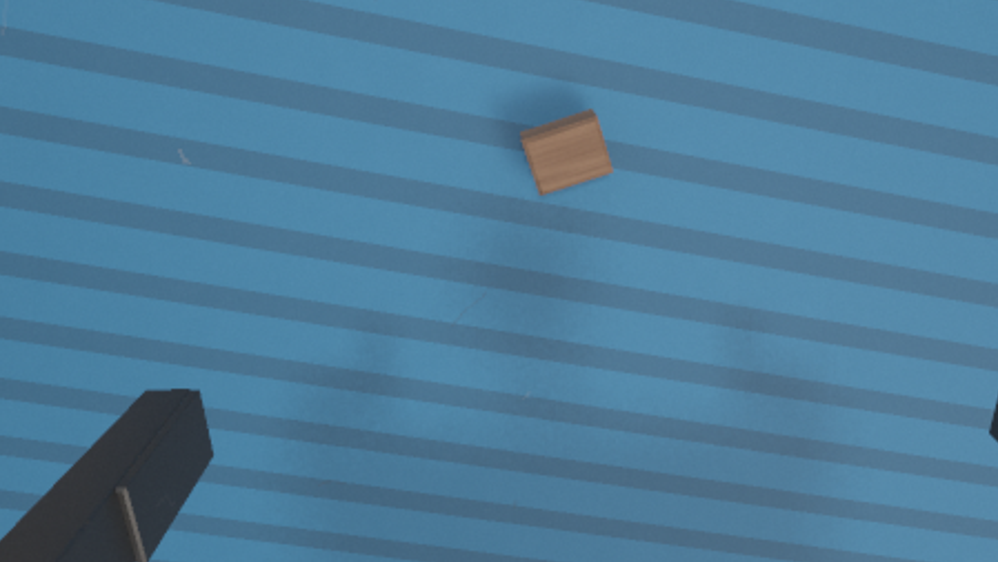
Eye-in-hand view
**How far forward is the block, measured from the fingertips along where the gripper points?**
Along the gripper's pointing direction, the block lies ahead of the fingertips by 144 millimetres.

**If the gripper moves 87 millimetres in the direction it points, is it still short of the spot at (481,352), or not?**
yes

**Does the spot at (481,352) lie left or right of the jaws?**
The spot at (481,352) lies to the gripper's left.

